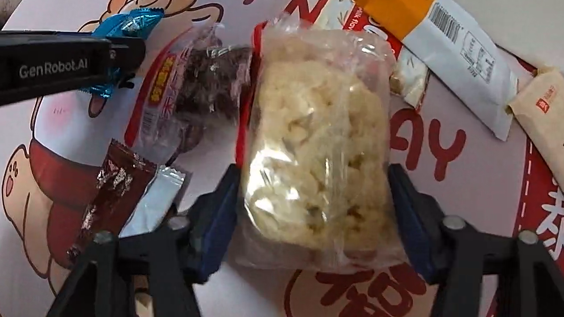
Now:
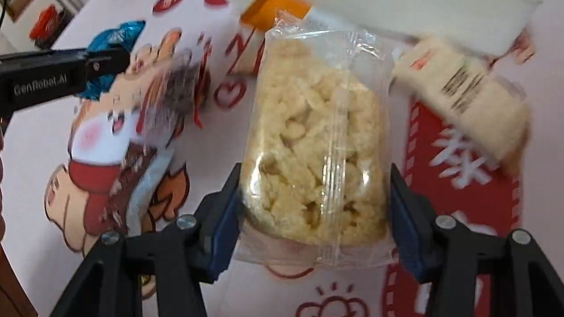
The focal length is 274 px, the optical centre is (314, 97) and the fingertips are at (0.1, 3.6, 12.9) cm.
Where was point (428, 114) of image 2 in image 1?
[540, 170]
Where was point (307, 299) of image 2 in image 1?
out of view
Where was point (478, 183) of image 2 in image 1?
out of view
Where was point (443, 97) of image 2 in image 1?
[563, 154]
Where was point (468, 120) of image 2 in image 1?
out of view
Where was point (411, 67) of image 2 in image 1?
[536, 107]
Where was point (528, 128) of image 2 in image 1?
out of view
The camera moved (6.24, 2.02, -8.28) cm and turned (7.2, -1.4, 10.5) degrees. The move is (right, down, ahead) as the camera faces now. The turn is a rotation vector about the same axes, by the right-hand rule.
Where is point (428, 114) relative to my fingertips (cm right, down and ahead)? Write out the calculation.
In image 1: (540, 170)
Lens distortion: too large to triangulate
Depth by eye ≈ 19.5 cm
Right of the camera ≈ 8.6 cm
Down from the camera ≈ 1.3 cm
From the fingertips = (right, down, depth) - fingertips = (8.6, 1.3, 19.5) - (0.1, 3.6, 12.9) = (8.5, -2.3, 6.6) cm
Is that point where the fingertips would close? no
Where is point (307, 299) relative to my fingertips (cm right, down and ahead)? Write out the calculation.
In image 1: out of view, so can't triangulate
Depth by eye ≈ 13.6 cm
Right of the camera ≈ -0.4 cm
Down from the camera ≈ 12.6 cm
From the fingertips = (right, down, depth) - fingertips = (-0.4, 12.6, 13.6) - (0.1, 3.6, 12.9) = (-0.5, 9.0, 0.7) cm
Is that point where the fingertips would close? no
